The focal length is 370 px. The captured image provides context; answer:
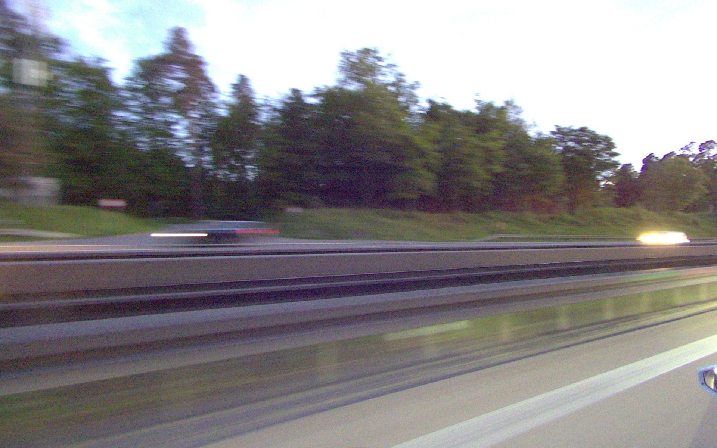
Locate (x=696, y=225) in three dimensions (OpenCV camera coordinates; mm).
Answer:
(65977, -178, 72371)

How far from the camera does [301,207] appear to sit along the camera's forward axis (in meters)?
34.1

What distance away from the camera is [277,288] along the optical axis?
4.57m

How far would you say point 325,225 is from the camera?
34214mm

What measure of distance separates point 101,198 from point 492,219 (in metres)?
56.8

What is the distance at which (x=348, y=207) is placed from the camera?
144 ft

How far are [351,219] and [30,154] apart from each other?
24682 millimetres

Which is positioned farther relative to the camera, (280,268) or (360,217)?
(360,217)

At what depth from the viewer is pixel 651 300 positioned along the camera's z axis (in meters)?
7.73

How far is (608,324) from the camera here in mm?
5594

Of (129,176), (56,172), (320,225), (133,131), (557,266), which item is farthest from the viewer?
(133,131)

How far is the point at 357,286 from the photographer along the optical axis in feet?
17.5

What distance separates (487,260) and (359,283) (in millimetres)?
1786

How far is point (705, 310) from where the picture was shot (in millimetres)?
6767

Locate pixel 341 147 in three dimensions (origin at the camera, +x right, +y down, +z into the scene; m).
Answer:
(-2.15, -8.53, 41.21)

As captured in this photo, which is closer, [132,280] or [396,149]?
[132,280]

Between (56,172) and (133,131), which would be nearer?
(56,172)

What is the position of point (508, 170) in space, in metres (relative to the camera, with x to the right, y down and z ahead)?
(21.12, -7.85, 52.88)

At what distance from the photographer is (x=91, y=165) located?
55069 mm

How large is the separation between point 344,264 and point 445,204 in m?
55.9

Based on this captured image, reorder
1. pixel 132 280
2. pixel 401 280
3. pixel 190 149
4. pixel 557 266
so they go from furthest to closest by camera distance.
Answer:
pixel 190 149 > pixel 557 266 > pixel 401 280 > pixel 132 280

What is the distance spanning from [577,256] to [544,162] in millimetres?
50772

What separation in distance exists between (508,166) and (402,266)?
183 ft
